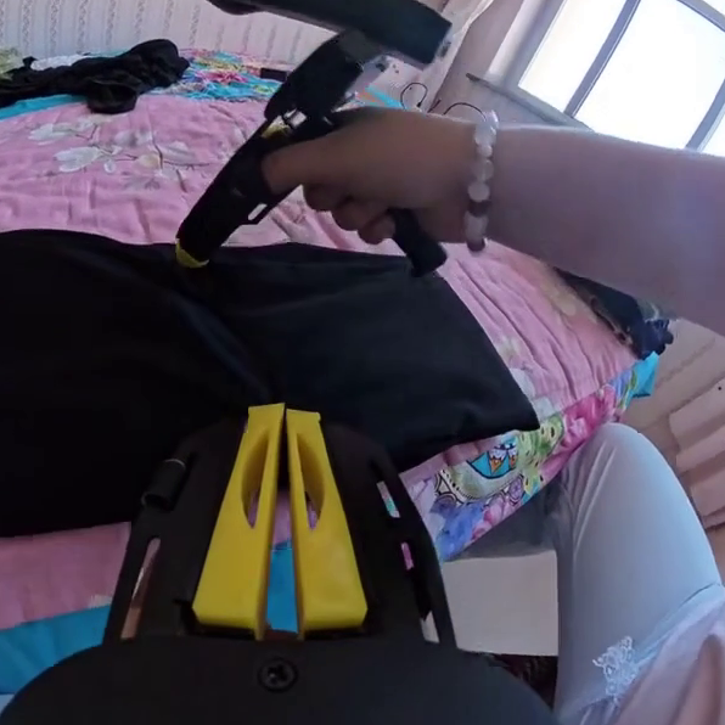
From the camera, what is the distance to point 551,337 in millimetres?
492

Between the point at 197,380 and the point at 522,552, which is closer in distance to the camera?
the point at 197,380

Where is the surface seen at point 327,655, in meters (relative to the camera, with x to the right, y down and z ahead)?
(-0.003, 0.048, 0.043)

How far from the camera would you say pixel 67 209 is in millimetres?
272

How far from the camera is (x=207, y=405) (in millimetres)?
211

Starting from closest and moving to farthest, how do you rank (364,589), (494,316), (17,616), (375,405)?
(364,589), (17,616), (375,405), (494,316)

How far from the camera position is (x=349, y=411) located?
0.844 ft

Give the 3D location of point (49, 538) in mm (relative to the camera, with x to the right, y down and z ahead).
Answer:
(-177, 98, 124)

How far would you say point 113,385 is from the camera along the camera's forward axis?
0.607ft

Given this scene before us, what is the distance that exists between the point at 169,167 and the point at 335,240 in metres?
0.272

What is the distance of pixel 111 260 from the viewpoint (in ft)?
0.767

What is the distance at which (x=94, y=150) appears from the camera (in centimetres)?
36.3

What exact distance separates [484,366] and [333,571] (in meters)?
0.328

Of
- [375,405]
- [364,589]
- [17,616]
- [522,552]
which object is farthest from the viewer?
[522,552]

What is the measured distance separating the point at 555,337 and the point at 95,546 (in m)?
0.595

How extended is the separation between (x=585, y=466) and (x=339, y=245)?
1.556 ft

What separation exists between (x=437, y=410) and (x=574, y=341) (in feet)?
1.265

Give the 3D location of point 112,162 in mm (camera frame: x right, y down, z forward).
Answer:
(-333, -303, 360)

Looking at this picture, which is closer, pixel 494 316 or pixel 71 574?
pixel 71 574

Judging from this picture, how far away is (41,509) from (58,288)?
0.550 ft

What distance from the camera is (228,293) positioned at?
0.277m

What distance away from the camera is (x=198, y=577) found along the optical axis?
5.6 cm
